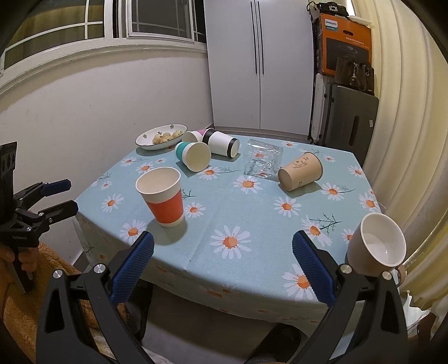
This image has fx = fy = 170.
<question>If a scanner bar swept this photo starting at its right side, which would it pass over later, the teal-banded cup @ (195,156) or the tan cup @ (305,170)?</question>
<answer>the teal-banded cup</answer>
<question>If I tell you to grab whichever is farther right in the image, which do you take, the teal-banded cup @ (195,156) or the tan cup @ (305,170)?</question>
<answer>the tan cup</answer>
